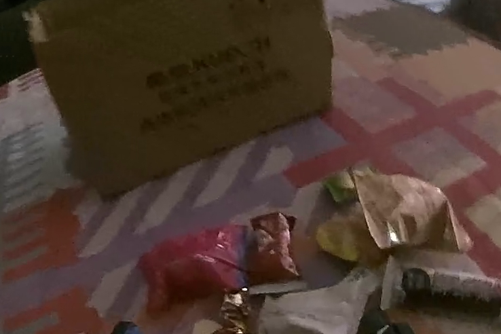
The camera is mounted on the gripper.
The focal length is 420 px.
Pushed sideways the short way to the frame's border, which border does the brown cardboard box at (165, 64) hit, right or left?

left

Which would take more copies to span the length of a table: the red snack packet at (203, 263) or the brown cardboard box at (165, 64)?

the red snack packet

